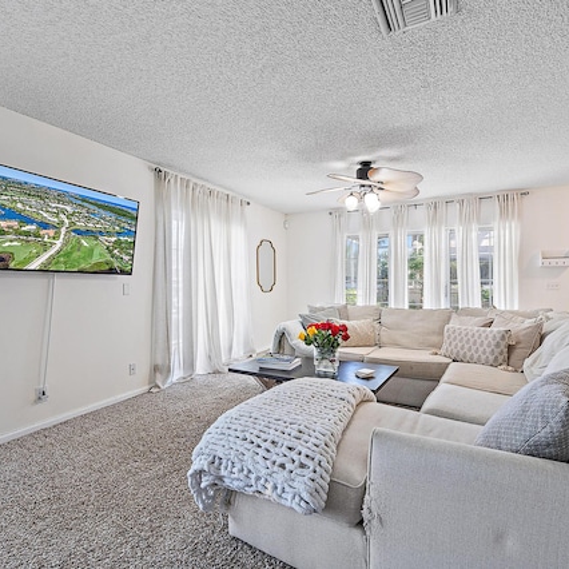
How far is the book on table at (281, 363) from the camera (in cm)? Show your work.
Edge pixels: (255, 360), (300, 364)
Physical size ≈ 38.2 cm
Apparent size = sqrt((300 - 255)^2 + (364 - 360)^2) = 45 px
Focal length ≈ 360 px
Depth = focal length * physical size / apparent size = 360 * 38.2 / 45 = 305.6 cm
